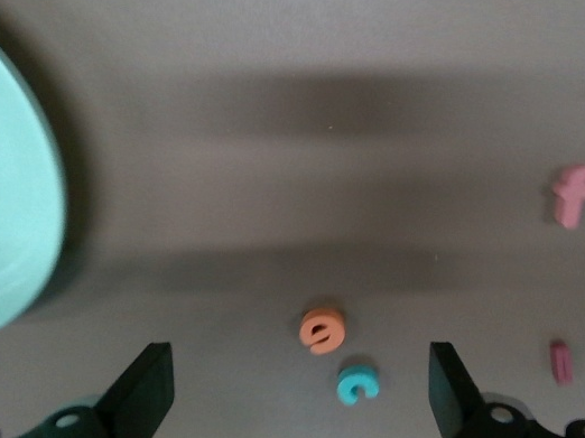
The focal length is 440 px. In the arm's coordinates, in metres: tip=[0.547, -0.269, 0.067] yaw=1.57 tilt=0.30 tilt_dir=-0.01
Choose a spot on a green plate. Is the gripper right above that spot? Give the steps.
Green plate: pixel (16, 177)
Spot straight below the gripper: (310, 248)
Offset right in the image ≈ -0.142 m
Offset up in the image ≈ 0.047 m
Image right, in the arm's axes = (cos(yaw), sin(yaw)) = (cos(1.57), sin(1.57)) = (0.001, 1.000)
Image up, in the arm's axes = (-sin(yaw), cos(yaw)) = (-1.000, 0.001)
Move = offset right * image right + offset up * image up = -0.142 * (0.001, 1.000) + 0.047 * (-1.000, 0.001) = (-0.047, -0.142) m
Target = tip + move = (0.547, -0.269) + (-0.047, -0.142) = (0.500, -0.411) m
Length of the move = sqrt((-0.047)^2 + (-0.142)^2) = 0.150 m
Lined up (within 0.02 m)? 0.150 >= 0.02, so no
